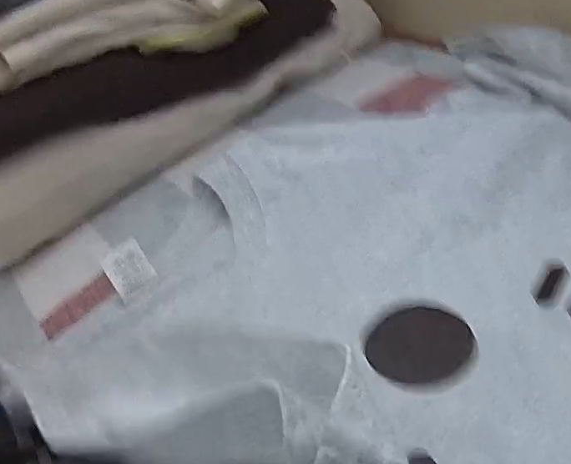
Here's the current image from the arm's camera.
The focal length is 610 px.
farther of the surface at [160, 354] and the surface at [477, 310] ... the surface at [477, 310]
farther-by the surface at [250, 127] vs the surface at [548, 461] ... 275 millimeters
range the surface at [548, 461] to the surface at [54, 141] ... 348 millimeters
